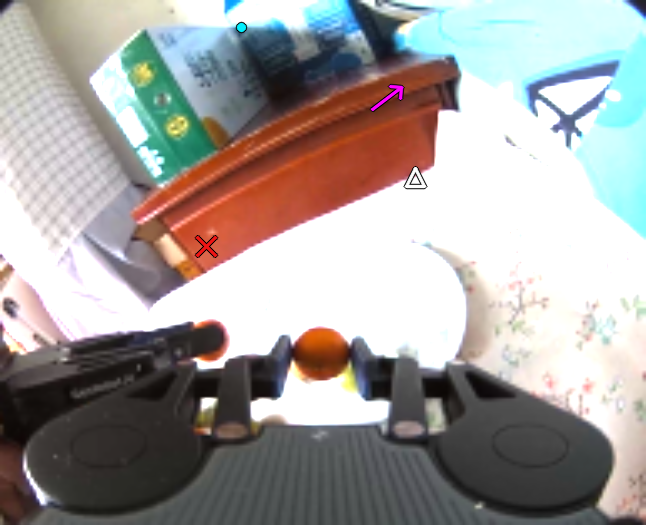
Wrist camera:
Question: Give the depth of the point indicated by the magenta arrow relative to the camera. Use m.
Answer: About 0.293 metres

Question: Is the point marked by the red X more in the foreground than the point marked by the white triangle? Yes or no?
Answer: No

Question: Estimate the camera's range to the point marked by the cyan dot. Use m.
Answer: About 0.434 metres

